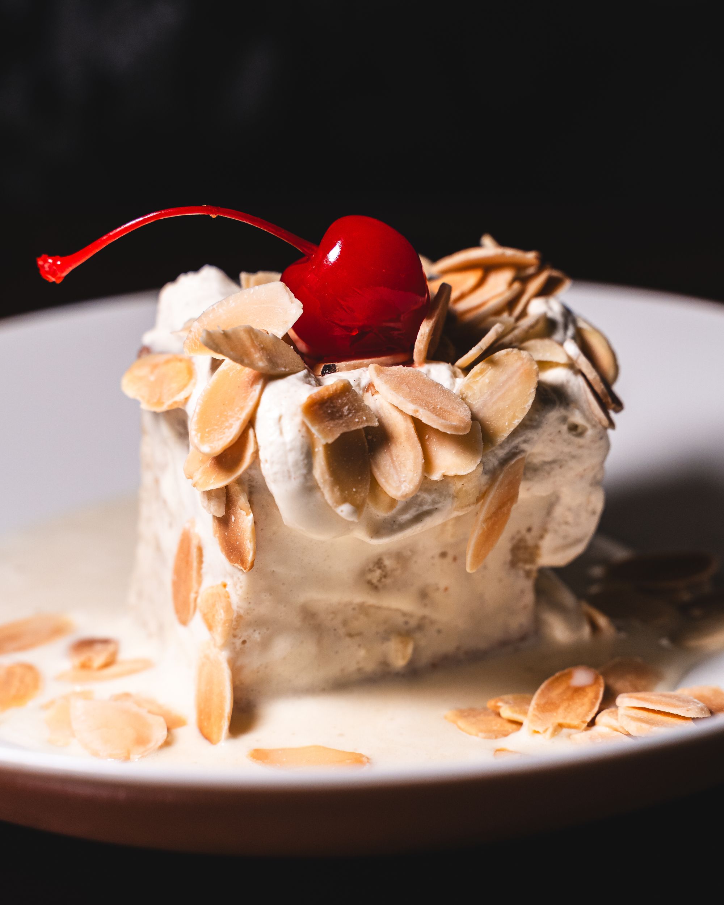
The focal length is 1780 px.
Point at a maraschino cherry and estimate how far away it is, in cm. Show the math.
Location: (325, 281)
Edges: (40, 256), (428, 302)
Size in the image = sqrt((428 - 40)^2 + (302 - 256)^2) = 391 px
Real size: about 5.8 cm
Distance = focal length * real size / size in the image = 1780 * 5.8 / 391 = 26.4 cm
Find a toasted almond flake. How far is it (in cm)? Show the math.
Location: (306, 757)
Edges: (247, 756), (368, 758)
Size in the image = sqrt((368 - 247)^2 + (758 - 756)^2) = 121 px
Real size: about 1.8 cm
Distance = focal length * real size / size in the image = 1780 * 1.8 / 121 = 26.5 cm
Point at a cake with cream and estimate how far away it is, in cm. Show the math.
Location: (360, 462)
Edges: (143, 621), (568, 308)
Size in the image = sqrt((568 - 143)^2 + (621 - 308)^2) = 528 px
Real size: about 7.9 cm
Distance = focal length * real size / size in the image = 1780 * 7.9 / 528 = 26.6 cm
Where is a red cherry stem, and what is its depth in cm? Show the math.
Location: (71, 261)
Edges: (36, 259), (310, 243)
Size in the image = sqrt((310 - 36)^2 + (259 - 243)^2) = 274 px
Real size: about 4.0 cm
Distance = focal length * real size / size in the image = 1780 * 4.0 / 274 = 26.0 cm
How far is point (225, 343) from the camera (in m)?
0.252
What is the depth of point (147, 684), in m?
0.285
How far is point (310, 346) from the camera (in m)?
0.267
